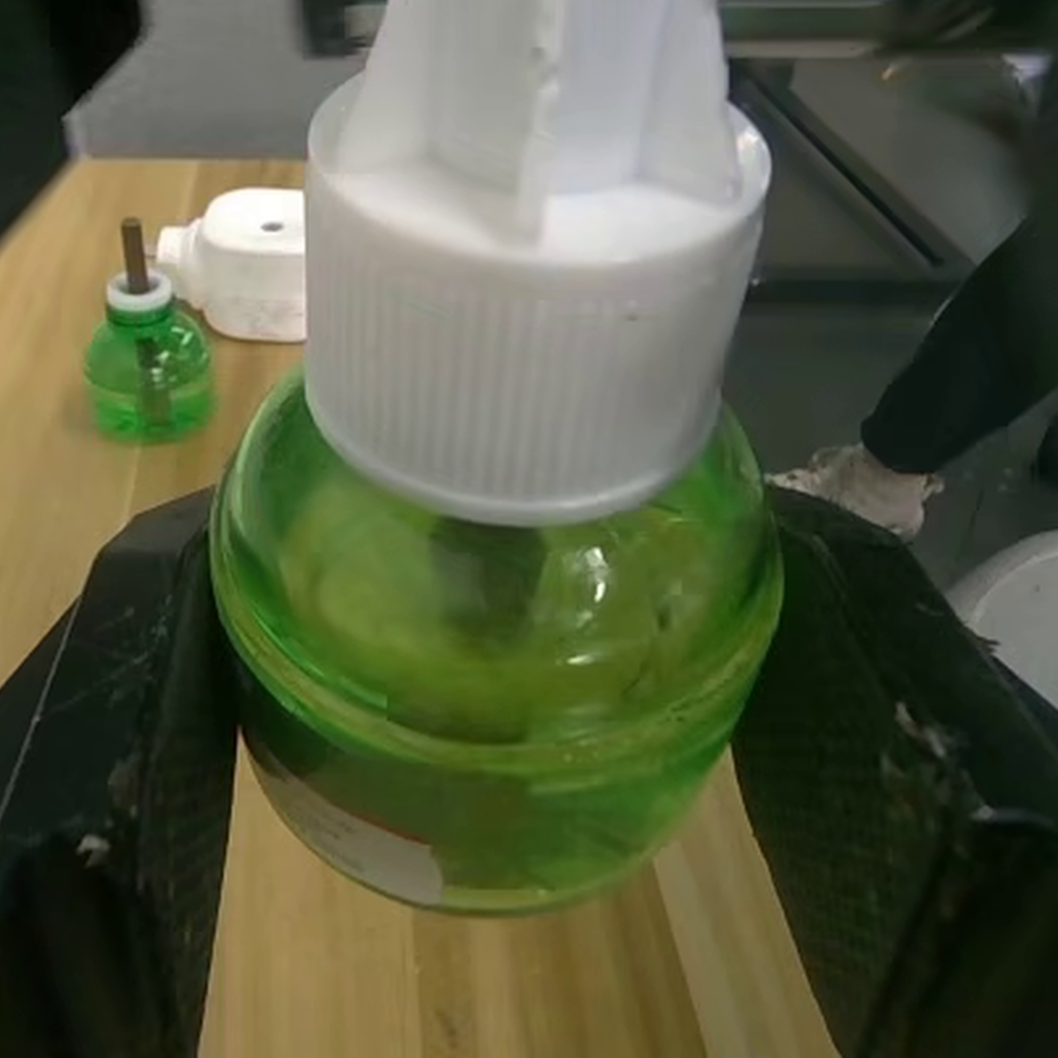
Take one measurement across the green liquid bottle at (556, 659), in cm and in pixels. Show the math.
Real size ≈ 3.6 cm
Opposite edges: (225, 628), (754, 679)
Size in pixels = √((754 - 225)² + (679 - 628)²) = 531 px
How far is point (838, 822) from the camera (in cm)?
6.6
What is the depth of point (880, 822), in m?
0.062
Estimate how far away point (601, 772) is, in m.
0.066
